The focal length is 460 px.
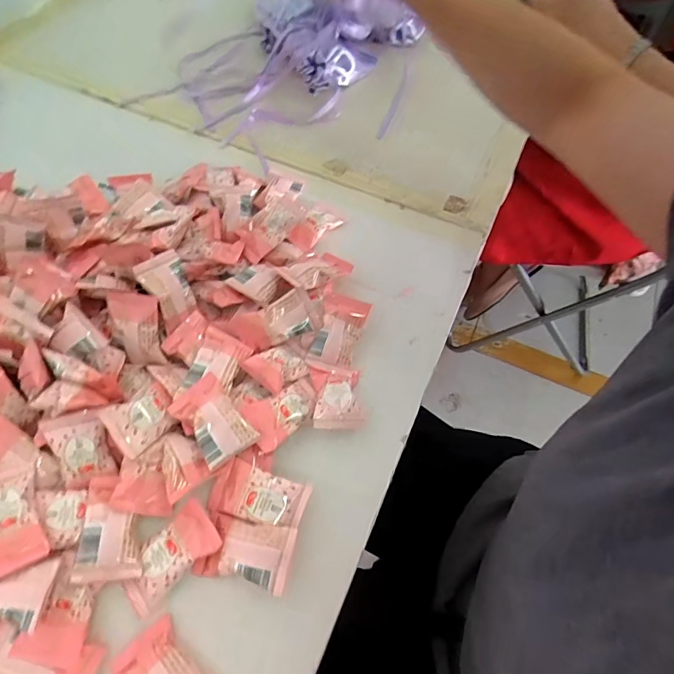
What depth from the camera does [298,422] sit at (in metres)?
0.358

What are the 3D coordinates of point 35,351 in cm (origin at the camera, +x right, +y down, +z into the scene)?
(-21.9, 1.1, 33.6)

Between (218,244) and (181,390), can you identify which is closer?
(181,390)

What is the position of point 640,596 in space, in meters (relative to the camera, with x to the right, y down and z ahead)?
(0.133, 0.113, 0.202)

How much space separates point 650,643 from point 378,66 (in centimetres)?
65.2

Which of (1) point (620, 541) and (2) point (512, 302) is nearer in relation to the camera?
(1) point (620, 541)

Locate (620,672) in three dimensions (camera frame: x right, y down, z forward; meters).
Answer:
(0.120, 0.142, 0.196)

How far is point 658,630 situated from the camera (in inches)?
7.35

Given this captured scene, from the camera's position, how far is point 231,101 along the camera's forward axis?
1.833ft

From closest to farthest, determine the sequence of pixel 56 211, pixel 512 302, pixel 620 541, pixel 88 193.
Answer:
pixel 620 541, pixel 56 211, pixel 88 193, pixel 512 302

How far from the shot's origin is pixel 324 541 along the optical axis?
1.089ft

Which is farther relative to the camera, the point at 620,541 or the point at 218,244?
the point at 218,244

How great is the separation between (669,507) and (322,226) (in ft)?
1.163

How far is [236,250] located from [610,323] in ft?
3.962

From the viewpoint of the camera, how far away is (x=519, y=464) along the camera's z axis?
0.503 metres

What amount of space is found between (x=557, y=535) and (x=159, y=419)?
27.1cm

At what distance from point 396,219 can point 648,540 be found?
37.5 cm

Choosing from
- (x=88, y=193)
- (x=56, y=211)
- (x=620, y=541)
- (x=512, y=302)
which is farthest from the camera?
(x=512, y=302)

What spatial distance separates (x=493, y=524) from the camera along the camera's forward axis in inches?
17.78

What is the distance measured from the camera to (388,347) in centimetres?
41.3

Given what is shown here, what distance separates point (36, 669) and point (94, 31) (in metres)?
0.818

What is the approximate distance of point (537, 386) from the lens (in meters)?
1.172

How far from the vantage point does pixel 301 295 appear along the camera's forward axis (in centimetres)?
39.5
